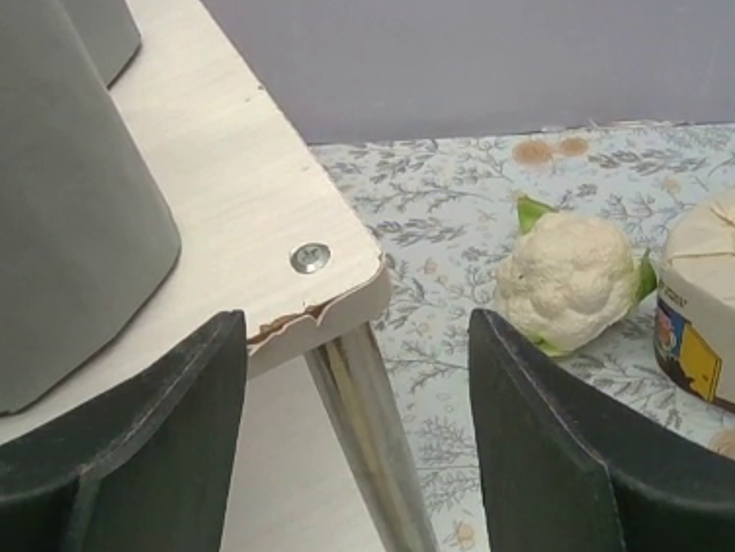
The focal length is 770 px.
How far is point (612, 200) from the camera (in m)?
0.702
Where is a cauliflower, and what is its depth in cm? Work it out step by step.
Location: (571, 278)
Edge pixels: (502, 263), (634, 304)
Span in the image = √((634 - 502)² + (304 - 263)²) = 138 px
Actual span ≈ 10.1 cm
Distance = focal length · actual span / span in the image = 770 · 10.1 / 138 = 56.4 cm
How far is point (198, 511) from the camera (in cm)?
10.8
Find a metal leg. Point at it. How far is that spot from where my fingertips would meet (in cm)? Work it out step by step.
Where the fingertips would meet: at (355, 329), depth ≈ 14.9 cm
Metal leg: at (346, 367), depth ≈ 24.7 cm
Ahead = object depth - fingertip depth = 24.7 - 14.9 = 9.8 cm
Right of the fingertips ≈ -0.4 cm
Down from the fingertips ≈ 2.5 cm
Straight-line distance = √(ahead² + right² + down²) = √(9.8² + (-0.4)² + 2.5²) = 10.1 cm
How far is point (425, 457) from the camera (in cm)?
55.7
